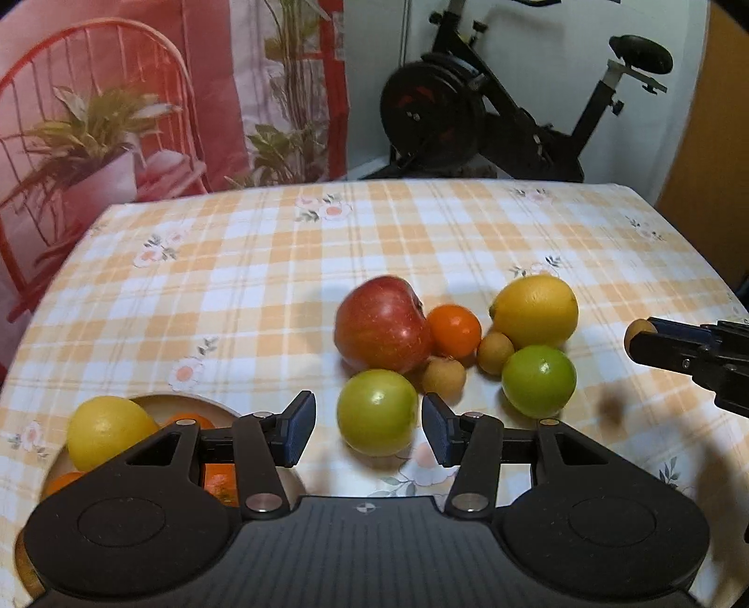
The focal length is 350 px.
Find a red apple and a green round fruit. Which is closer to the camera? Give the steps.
Red apple: at (382, 323), depth ≈ 19.4 cm
Green round fruit: at (377, 412), depth ≈ 16.8 cm
Compare the depths: 16.8 < 19.4
Closer: green round fruit
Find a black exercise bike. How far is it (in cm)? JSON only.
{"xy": [492, 117], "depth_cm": 103.4}
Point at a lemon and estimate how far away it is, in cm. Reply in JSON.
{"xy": [110, 433], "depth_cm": 14.3}
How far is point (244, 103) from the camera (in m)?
0.59
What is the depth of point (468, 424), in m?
0.11
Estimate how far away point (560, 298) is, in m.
0.21
